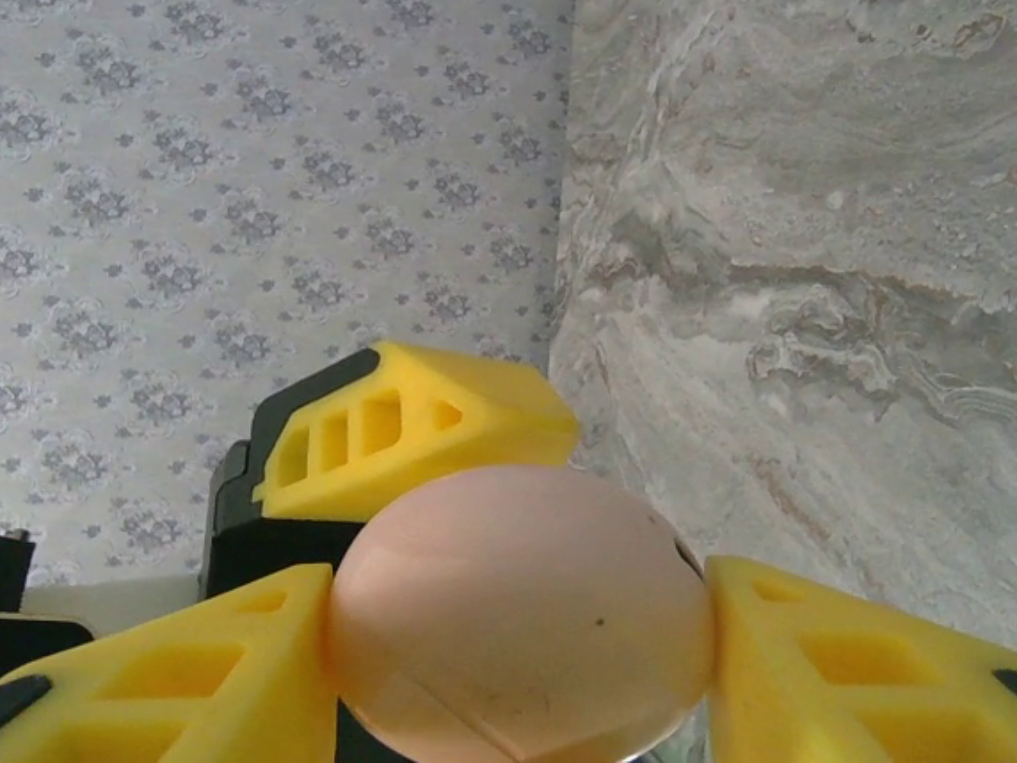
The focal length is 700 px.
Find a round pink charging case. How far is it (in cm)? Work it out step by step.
Location: (520, 594)
Endpoints: (333, 614), (710, 614)
Apparent size = 710 - 333 = 377 px
Real size ~ 4.5 cm
Depth = focal length * real size / apparent size = 700 * 4.5 / 377 = 8.4 cm
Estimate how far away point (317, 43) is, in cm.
65.1
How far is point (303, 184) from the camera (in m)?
0.652
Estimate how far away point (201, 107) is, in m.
0.618
